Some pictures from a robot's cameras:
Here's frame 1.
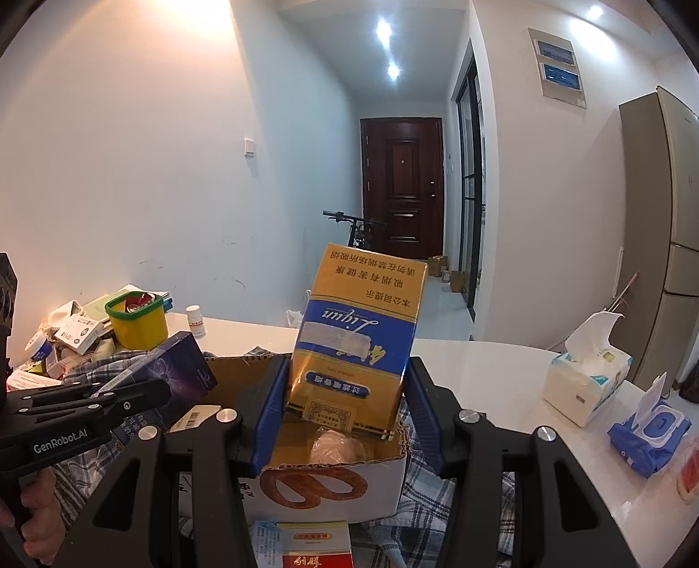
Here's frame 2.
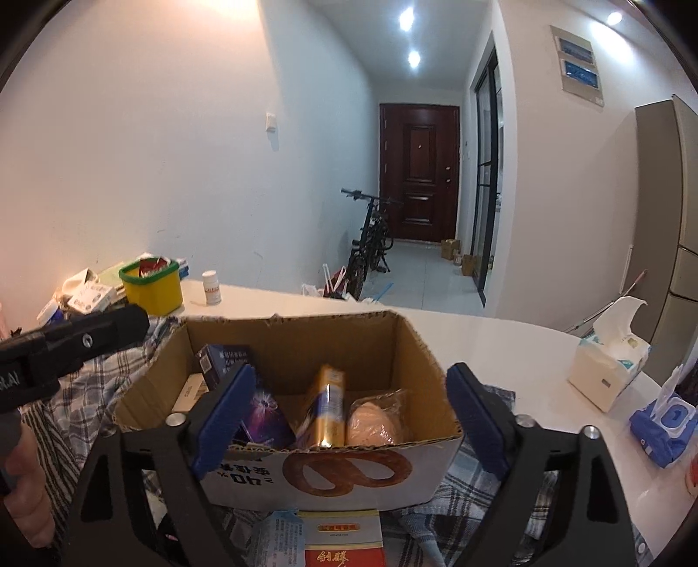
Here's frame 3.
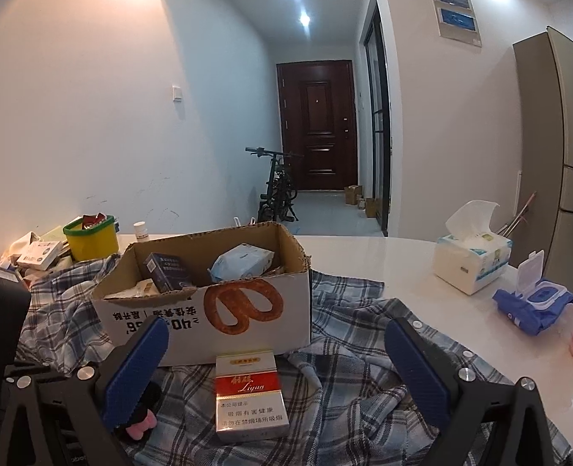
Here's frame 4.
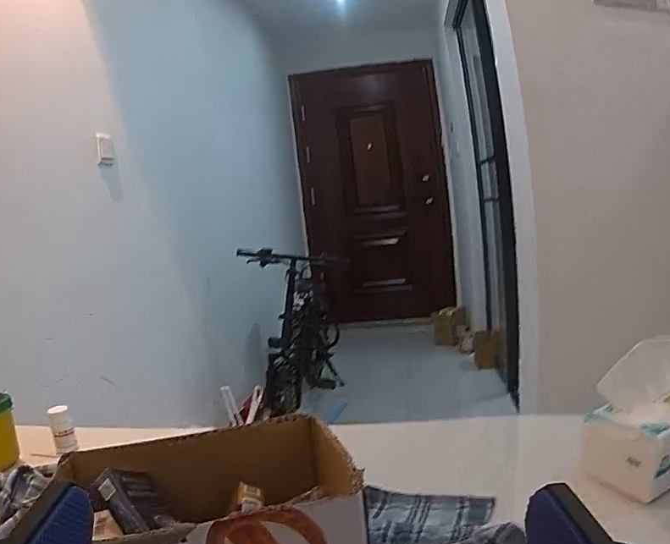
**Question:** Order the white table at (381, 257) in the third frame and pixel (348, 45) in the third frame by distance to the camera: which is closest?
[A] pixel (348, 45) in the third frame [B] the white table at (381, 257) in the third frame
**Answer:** [B] the white table at (381, 257) in the third frame

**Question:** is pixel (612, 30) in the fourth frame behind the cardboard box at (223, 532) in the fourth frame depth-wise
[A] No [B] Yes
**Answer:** [B] Yes

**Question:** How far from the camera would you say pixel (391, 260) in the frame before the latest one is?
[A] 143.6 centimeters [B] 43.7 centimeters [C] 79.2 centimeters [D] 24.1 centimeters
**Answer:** [B] 43.7 centimeters

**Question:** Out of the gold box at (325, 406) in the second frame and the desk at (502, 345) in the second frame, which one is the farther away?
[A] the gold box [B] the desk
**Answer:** [B] the desk

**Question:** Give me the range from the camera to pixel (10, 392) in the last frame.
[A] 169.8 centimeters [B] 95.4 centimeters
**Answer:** [B] 95.4 centimeters

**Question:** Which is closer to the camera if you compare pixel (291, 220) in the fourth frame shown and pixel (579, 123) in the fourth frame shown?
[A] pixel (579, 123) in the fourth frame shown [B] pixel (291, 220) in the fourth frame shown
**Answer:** [A] pixel (579, 123) in the fourth frame shown

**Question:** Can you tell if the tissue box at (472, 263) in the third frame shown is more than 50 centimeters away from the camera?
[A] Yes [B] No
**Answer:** [B] No

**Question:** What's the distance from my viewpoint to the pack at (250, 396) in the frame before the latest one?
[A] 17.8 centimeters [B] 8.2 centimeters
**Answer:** [A] 17.8 centimeters

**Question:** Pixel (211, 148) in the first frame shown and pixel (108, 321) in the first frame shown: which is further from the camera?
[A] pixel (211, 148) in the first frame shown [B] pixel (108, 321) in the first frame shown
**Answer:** [A] pixel (211, 148) in the first frame shown

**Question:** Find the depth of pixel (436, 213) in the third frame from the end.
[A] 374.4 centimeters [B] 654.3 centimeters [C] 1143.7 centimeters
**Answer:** [A] 374.4 centimeters

